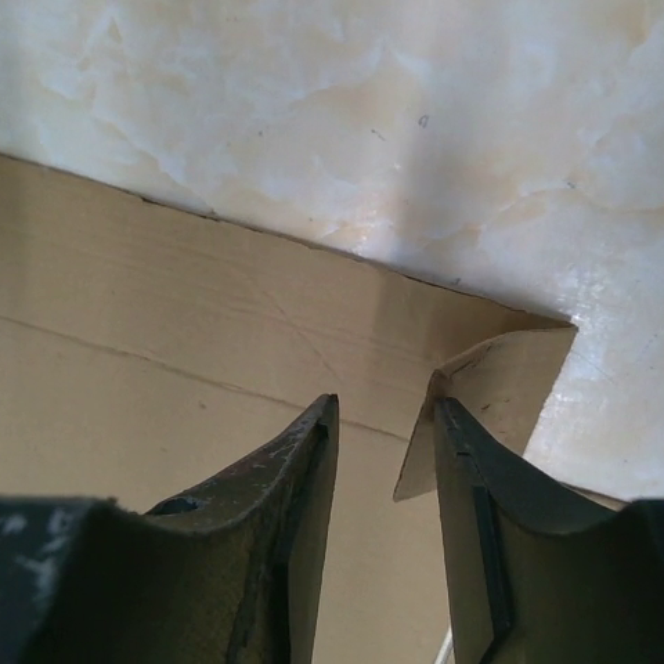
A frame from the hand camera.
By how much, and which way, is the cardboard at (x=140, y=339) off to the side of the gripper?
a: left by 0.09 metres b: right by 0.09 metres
a: left by 0.09 metres
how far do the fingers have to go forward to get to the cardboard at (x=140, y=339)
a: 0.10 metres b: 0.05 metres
b: 0.05 metres
